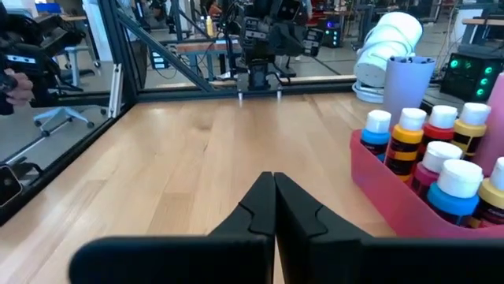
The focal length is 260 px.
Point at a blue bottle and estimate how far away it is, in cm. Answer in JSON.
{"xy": [452, 196], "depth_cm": 21.3}
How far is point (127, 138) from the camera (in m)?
0.52
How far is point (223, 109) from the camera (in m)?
0.64
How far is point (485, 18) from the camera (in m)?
2.86
